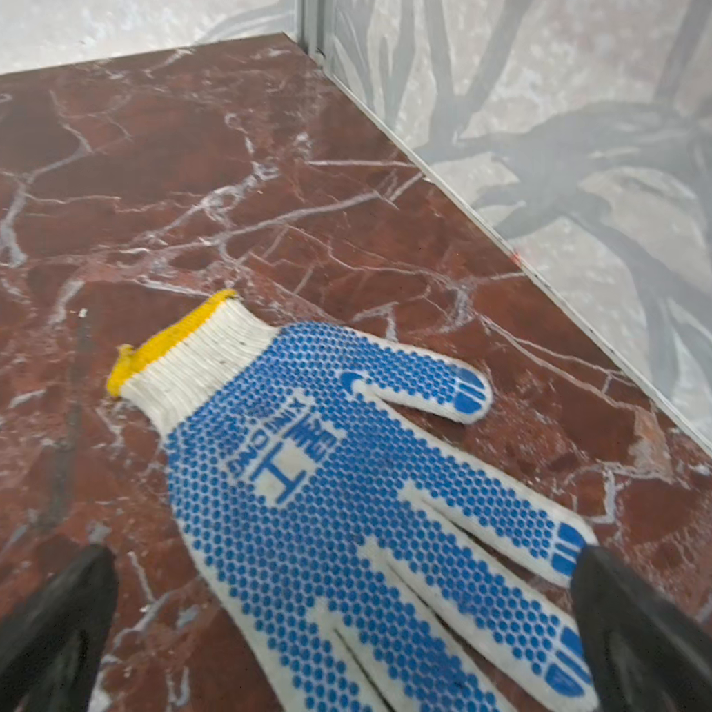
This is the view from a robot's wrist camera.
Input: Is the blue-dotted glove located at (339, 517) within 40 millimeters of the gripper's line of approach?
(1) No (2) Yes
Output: 1
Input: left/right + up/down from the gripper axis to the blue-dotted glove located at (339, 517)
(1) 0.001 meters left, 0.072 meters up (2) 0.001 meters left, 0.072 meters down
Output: 2
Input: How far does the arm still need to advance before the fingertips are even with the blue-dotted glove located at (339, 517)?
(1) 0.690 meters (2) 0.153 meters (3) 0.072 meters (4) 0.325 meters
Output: 3
